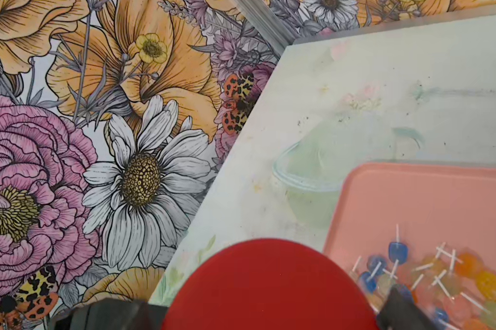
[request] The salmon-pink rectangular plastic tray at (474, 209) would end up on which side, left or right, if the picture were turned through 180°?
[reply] left
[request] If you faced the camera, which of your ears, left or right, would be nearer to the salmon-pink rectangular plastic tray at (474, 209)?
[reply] left
